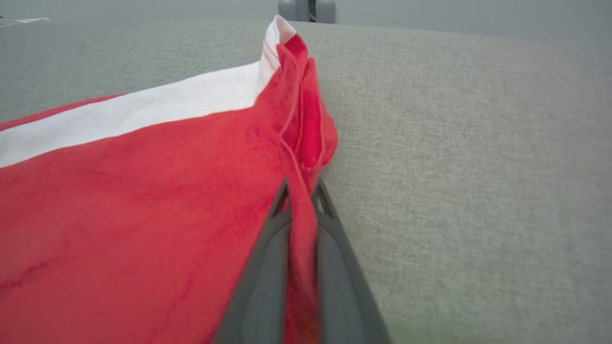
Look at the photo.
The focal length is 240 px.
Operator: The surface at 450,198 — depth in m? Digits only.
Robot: 0.116
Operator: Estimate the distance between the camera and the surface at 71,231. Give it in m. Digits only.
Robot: 0.113
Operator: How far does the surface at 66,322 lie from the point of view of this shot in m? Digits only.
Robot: 0.094
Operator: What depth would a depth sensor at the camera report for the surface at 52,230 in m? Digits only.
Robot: 0.114
